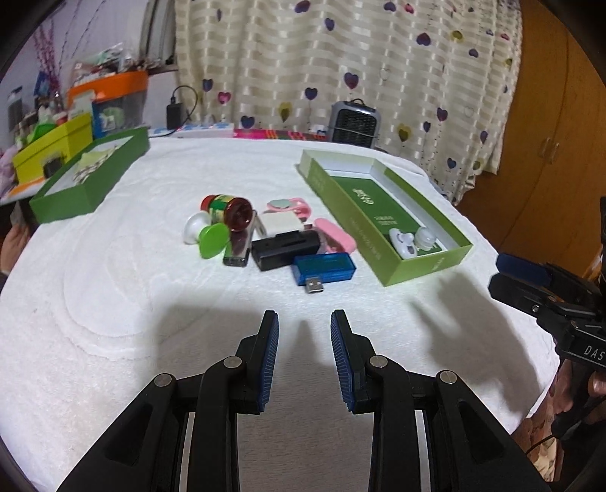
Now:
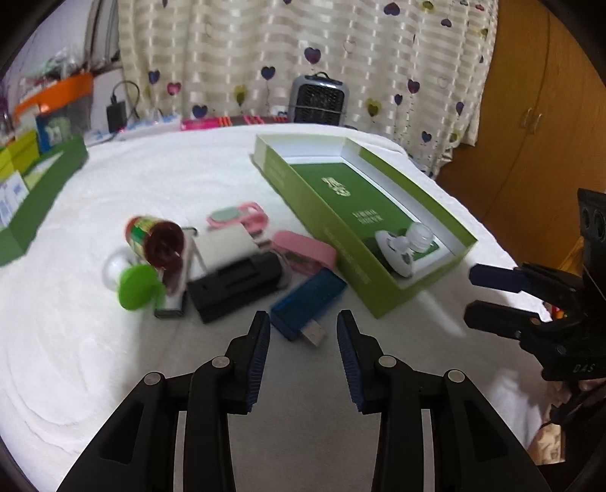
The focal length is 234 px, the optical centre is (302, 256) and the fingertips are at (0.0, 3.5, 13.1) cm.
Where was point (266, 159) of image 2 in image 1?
[310, 169]
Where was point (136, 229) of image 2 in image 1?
[216, 201]
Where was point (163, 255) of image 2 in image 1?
[240, 220]
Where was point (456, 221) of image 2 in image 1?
[459, 231]
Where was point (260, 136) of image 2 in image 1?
[306, 150]
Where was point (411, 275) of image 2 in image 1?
[414, 260]
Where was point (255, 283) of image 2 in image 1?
[302, 247]
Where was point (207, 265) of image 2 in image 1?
[267, 232]
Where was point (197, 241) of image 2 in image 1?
[260, 217]
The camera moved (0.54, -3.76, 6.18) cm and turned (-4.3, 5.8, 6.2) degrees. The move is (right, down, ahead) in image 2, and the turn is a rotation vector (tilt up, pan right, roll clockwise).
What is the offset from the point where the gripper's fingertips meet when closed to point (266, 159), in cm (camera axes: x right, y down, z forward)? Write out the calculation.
Same point in image 1: (310, 169)
Lens distortion: too large to triangulate
Depth by eye: about 24.0 cm
Right of the camera: about -3.9 cm
Down from the camera: about -10.8 cm
From the fingertips = (right, down, depth) - fingertips = (-3.9, -10.8, 24.0) - (0.0, 3.5, 13.1) = (-3.9, -14.3, 10.9) cm
Between the fingers? no
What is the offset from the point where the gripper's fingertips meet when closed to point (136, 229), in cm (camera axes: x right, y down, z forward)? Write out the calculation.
Same point in image 1: (216, 201)
Lens distortion: too large to triangulate
Depth by eye: about 12.6 cm
Right of the camera: about -11.0 cm
Down from the camera: about -1.8 cm
From the fingertips = (right, down, depth) - fingertips = (-11.0, -1.8, 12.6) - (0.0, 3.5, 13.1) = (-11.0, -5.3, -0.5) cm
Between the fingers? no
